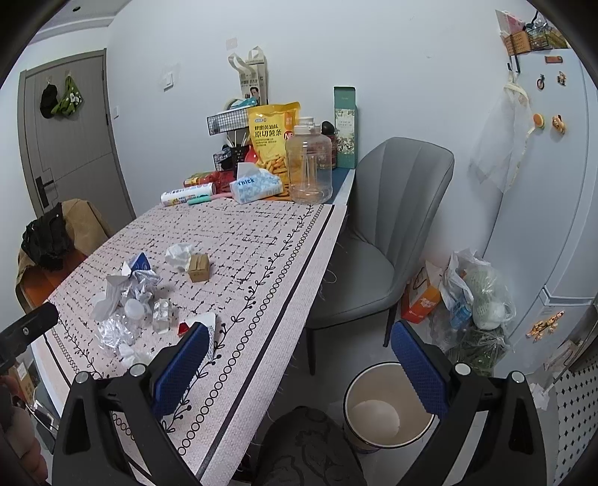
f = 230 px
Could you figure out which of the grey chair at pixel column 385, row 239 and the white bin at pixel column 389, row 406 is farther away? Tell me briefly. The more distant is the grey chair.
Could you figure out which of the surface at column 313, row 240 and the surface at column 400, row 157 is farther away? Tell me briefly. The more distant is the surface at column 400, row 157.
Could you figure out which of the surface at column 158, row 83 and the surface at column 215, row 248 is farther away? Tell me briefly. The more distant is the surface at column 158, row 83.
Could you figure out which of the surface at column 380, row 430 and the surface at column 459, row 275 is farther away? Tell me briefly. The more distant is the surface at column 459, row 275.
